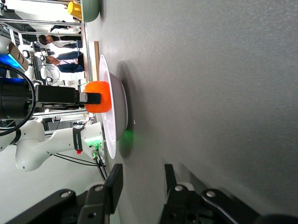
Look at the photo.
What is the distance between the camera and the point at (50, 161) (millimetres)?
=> 1011 millimetres.
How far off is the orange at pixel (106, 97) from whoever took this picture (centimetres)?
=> 35.3 centimetres.
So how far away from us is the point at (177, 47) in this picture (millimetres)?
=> 153 millimetres.
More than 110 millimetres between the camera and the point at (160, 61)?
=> Yes.
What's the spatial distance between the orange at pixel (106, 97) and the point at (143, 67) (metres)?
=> 0.144 metres.
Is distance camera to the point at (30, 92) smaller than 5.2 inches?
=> No.
